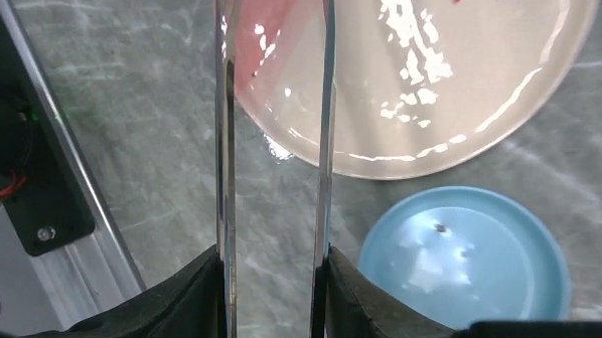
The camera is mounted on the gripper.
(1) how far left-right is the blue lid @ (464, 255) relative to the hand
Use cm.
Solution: Right 11.4 centimetres
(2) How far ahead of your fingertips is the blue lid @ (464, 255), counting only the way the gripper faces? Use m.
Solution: 0.052 metres
